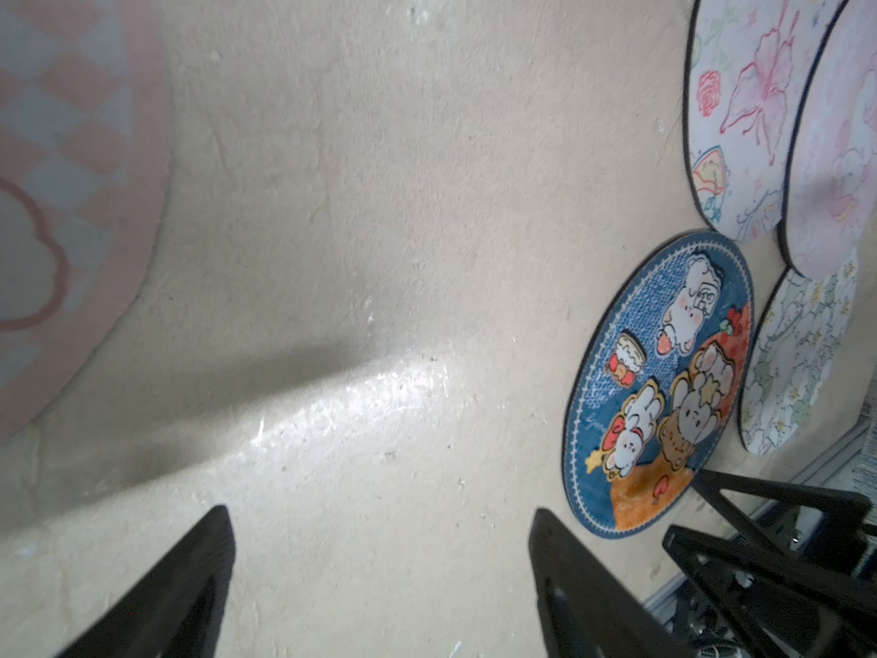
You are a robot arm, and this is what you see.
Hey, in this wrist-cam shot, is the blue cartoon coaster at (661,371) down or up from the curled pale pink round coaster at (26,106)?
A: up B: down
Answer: B
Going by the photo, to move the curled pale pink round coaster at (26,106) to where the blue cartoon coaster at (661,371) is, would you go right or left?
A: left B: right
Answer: B
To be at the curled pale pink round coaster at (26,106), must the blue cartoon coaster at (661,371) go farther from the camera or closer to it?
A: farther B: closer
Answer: B
